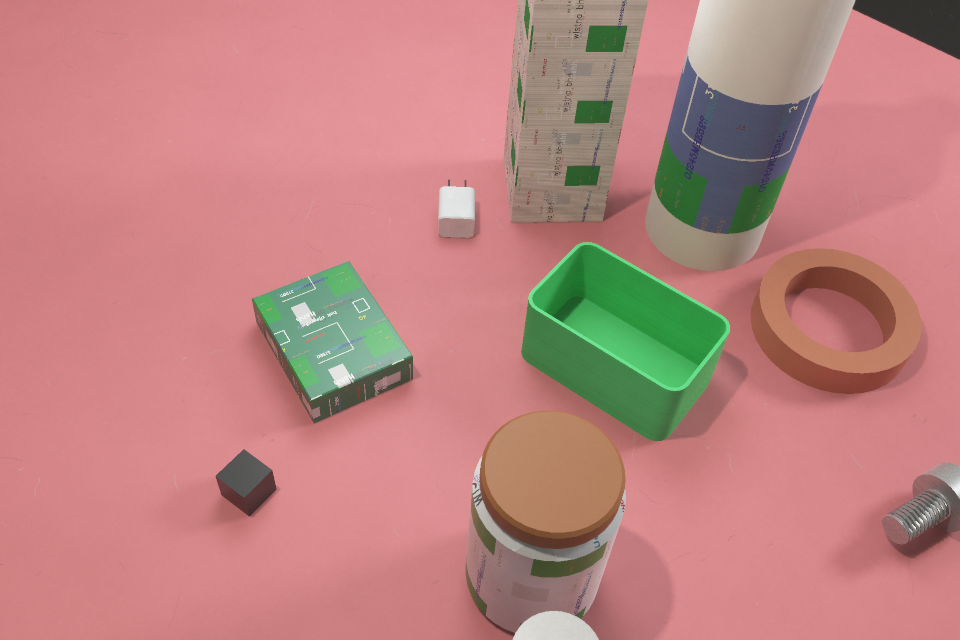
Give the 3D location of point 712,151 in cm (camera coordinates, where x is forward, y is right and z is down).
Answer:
(65.7, 15.2, -11.0)

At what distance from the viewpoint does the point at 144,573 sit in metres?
0.574

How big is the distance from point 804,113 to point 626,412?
220 mm

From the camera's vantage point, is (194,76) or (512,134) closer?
(512,134)

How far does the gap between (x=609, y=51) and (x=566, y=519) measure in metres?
0.316

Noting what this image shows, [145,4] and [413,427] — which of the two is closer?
[413,427]

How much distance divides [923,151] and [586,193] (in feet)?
1.009

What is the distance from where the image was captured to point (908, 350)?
0.672m

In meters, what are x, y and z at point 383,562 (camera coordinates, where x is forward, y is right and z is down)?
(0.586, -0.056, 0.141)

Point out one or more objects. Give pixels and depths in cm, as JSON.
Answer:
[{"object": "bin", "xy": [627, 330], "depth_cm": 69.8}, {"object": "block", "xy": [246, 482], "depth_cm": 58.7}]

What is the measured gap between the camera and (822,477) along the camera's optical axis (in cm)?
63.6

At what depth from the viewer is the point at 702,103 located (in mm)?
640

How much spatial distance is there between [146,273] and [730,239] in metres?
0.414

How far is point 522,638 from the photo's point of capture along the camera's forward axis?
0.325 metres

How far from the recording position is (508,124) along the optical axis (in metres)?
0.762

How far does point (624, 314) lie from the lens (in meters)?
0.697

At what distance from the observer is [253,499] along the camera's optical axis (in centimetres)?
59.2

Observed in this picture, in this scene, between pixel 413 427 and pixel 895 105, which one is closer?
pixel 413 427
